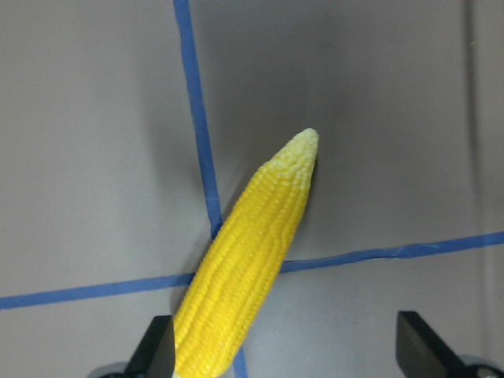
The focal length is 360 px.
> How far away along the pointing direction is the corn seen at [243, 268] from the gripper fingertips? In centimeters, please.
8.5
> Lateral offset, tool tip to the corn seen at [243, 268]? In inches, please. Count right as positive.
-0.8
